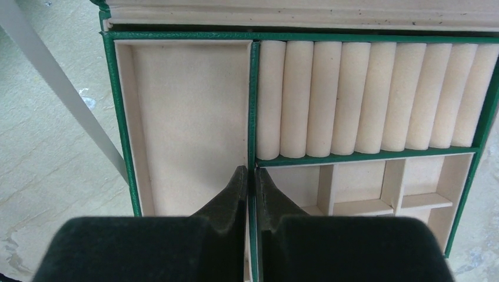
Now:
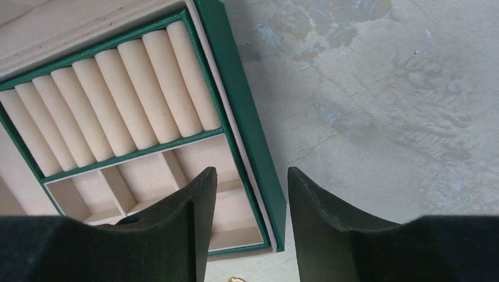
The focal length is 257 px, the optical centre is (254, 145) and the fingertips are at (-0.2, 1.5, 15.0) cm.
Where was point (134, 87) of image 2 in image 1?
[425, 88]
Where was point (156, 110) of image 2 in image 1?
[432, 117]
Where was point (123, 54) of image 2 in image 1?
[440, 54]
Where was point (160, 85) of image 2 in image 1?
[447, 94]
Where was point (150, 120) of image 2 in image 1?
[421, 124]
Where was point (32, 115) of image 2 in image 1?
[297, 81]
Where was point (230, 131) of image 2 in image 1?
[480, 152]
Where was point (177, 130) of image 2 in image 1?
[431, 140]
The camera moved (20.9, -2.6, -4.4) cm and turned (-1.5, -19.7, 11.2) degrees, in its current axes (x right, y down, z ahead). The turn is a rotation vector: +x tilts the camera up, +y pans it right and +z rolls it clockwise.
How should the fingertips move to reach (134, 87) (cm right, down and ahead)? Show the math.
In image 1: (425, 88)
Lens distortion: small
Corrected for the turn = (425, 88) rotated by (1.5, 19.7, -11.2) degrees = (577, 2)
Parallax in x = 577 - 134 = 443 px
Pixels from centre = 577 - 254 = 323 px
Depth = (focal length * move right - pixels from centre * move ahead) / parallax = (257 * 20.9 - 323 * (-4.4)) / 443 = (5371.3 - (-1421.2)) / 443 = 6792.5 / 443 = 15.3 cm
Right of the camera = (x - centre x) * depth / focal length = (134 - 254) * 15.3 / 257 = -7.1 cm
Down from the camera = (y - centre y) * depth / focal length = (87 - 145) * 15.3 / 257 = -3.5 cm
From the fingertips = (right, down, depth) - fingertips = (-7.1, -3.5, 15.3) - (-0.2, 1.5, 15.0) = (-6.9, -5.0, 0.3) cm
Between the fingers? no
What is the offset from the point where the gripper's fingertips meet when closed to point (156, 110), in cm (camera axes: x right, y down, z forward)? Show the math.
In image 1: (432, 117)
Lens distortion: small
Corrected for the turn = (432, 117) rotated by (1.5, 19.7, -11.2) degrees = (599, 38)
Parallax in x = 599 - 156 = 443 px
Pixels from centre = 599 - 254 = 345 px
Depth = (focal length * move right - pixels from centre * move ahead) / parallax = (257 * 20.9 - 345 * (-4.4)) / 443 = (5371.3 - (-1518)) / 443 = 6889.3 / 443 = 15.6 cm
Right of the camera = (x - centre x) * depth / focal length = (156 - 254) * 15.6 / 257 = -5.9 cm
Down from the camera = (y - centre y) * depth / focal length = (110 - 145) * 15.6 / 257 = -2.1 cm
From the fingertips = (right, down, depth) - fingertips = (-5.9, -2.1, 15.6) - (-0.2, 1.5, 15.0) = (-5.7, -3.6, 0.6) cm
Between the fingers? no
